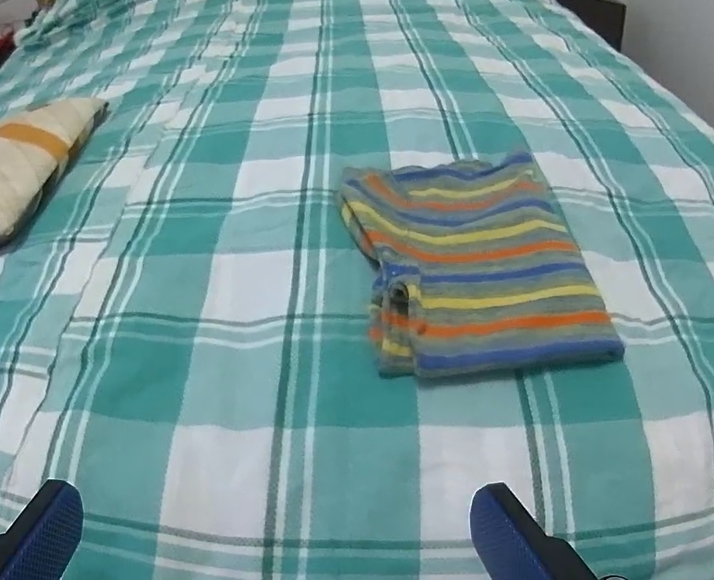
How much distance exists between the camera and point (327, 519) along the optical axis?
27.6cm

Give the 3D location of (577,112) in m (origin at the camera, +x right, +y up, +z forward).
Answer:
(0.338, 0.269, 0.632)

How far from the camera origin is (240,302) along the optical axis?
1.312ft

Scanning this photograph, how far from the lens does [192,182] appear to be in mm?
523

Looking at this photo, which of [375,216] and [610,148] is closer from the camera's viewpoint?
[375,216]

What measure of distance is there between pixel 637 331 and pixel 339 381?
0.872ft

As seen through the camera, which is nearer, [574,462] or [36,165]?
[574,462]

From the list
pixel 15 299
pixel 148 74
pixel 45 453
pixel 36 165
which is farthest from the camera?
pixel 148 74

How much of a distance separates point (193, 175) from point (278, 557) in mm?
435

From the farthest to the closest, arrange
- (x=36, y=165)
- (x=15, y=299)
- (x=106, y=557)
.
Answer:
(x=36, y=165) → (x=15, y=299) → (x=106, y=557)

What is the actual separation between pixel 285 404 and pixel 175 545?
0.411 feet

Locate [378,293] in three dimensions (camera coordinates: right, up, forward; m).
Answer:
(0.017, -0.002, 0.386)

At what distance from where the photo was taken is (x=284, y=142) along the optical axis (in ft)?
1.895

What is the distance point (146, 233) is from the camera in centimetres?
46.6

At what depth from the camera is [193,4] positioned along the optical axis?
1215 mm

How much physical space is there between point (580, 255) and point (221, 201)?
36.5cm

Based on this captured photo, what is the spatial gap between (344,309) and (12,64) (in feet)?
5.233

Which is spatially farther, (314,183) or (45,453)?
(314,183)

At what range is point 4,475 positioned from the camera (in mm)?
275

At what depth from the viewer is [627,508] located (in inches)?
10.61

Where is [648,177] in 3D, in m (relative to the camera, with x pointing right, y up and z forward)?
(0.379, 0.153, 0.524)

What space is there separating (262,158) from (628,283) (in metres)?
0.426

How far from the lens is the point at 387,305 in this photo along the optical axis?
1.207ft
